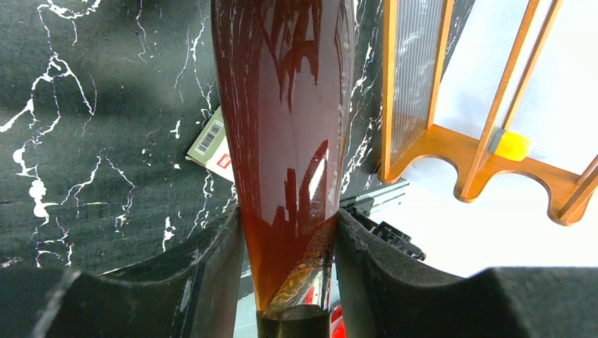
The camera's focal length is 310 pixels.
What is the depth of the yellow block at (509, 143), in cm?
49.8
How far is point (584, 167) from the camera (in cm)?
55.7
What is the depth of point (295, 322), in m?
0.126
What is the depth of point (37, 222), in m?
0.206
